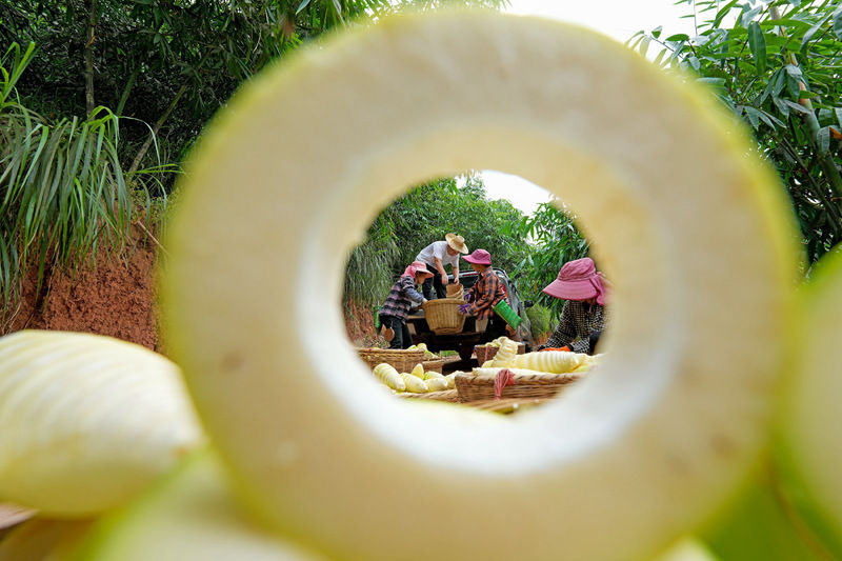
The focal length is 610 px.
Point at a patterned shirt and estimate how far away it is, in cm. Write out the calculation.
Position in the image: (577, 325)
Edges: (540, 347), (600, 305)
Apparent size = √((600 - 540)² + (347 - 305)²) = 73 px
Actual size ≈ 45.5 cm
Depth = focal length × actual size / apparent size = 610 × 45.5 / 73 = 380.2 cm
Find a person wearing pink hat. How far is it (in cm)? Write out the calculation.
Position in the image: (578, 306)
Edges: (574, 352), (583, 257)
Apparent size = √((583 - 574)² + (352 - 257)²) = 95 px
Actual size ≈ 56.7 cm
Depth = focal length × actual size / apparent size = 610 × 56.7 / 95 = 364.1 cm
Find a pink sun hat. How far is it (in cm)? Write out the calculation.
Position in the image: (578, 282)
Edges: (544, 287), (602, 281)
Apparent size = √((602 - 544)² + (287 - 281)²) = 58 px
Actual size ≈ 34.2 cm
Depth = focal length × actual size / apparent size = 610 × 34.2 / 58 = 359.7 cm
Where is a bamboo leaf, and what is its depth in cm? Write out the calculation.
Position in the image: (757, 46)
Edges: (753, 21), (762, 73)
Apparent size = √((762 - 753)² + (73 - 21)²) = 53 px
Actual size ≈ 20.7 cm
Depth = focal length × actual size / apparent size = 610 × 20.7 / 53 = 238.2 cm
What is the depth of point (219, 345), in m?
0.75
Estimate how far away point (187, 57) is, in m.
4.07
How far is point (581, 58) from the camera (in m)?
0.76
